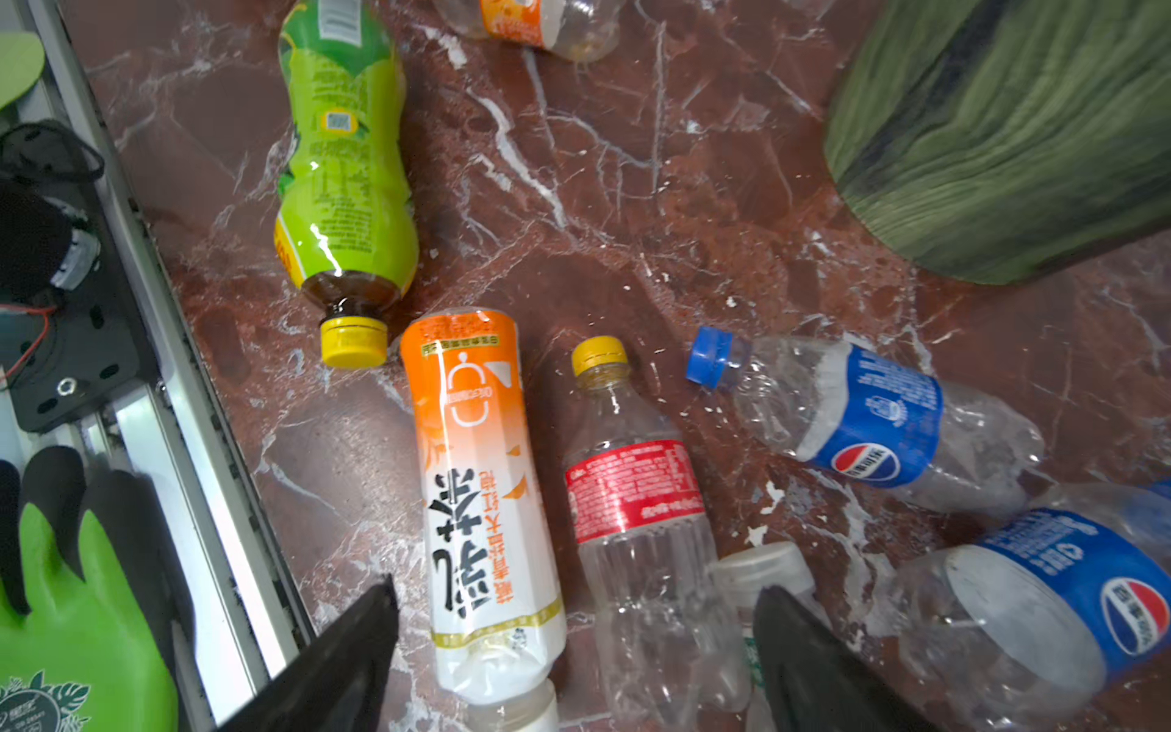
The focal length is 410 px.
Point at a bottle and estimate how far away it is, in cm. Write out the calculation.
Location: (665, 621)
Edge pixels: (579, 548), (707, 519)
Size in pixels = √((707 − 579)² + (548 − 519)²) = 131 px
Real size ≈ 5.6 cm
Depth = focal length × real size / size in pixels = 410 × 5.6 / 131 = 17.5 cm
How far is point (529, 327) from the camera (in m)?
0.25
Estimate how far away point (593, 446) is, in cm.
18.5
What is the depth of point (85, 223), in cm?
25.5
